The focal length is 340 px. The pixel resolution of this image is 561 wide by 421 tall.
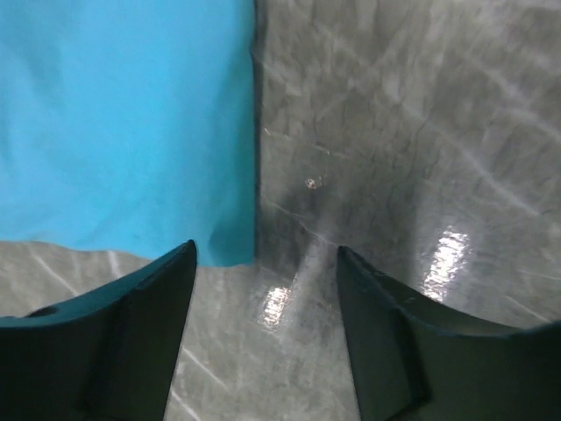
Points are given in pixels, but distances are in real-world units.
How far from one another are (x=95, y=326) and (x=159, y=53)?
0.149 metres

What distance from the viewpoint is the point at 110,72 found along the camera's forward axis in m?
0.181

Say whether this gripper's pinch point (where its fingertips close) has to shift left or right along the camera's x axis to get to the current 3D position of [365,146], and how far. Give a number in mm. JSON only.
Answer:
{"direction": "right", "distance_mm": 46}

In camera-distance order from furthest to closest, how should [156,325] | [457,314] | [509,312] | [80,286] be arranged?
1. [80,286]
2. [509,312]
3. [156,325]
4. [457,314]

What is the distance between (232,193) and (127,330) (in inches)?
3.89

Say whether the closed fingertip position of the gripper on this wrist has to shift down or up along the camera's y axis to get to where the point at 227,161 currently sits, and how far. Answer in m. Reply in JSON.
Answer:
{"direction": "up", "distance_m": 0.043}

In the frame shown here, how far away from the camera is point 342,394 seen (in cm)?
17.5

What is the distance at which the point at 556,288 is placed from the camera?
14.3cm

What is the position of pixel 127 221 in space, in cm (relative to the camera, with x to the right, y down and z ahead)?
(-8.7, 0.5, 19.5)

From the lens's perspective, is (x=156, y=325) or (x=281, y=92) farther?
(x=281, y=92)

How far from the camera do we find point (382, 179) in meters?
0.157

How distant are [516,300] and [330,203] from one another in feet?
0.298

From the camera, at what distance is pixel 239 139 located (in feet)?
0.554

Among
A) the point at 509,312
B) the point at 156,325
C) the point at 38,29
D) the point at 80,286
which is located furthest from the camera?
the point at 80,286

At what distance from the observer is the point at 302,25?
0.523 feet

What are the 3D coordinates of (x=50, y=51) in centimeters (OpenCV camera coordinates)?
(-12.3, -8.7, 18.3)

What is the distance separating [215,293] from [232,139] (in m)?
0.084

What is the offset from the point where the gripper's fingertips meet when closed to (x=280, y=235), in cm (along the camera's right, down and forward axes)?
(0.7, -0.6, 2.5)

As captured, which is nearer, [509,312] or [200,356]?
[509,312]

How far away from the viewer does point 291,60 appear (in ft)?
0.534

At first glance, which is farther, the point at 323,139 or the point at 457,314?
the point at 323,139

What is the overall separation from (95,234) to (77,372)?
6.19 inches

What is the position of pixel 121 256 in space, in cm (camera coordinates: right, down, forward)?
(-9.4, 2.6, 20.4)

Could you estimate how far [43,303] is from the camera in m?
0.226

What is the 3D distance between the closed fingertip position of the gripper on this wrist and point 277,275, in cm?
3.2

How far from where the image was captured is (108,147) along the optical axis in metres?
0.187

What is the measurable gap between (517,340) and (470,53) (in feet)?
0.460
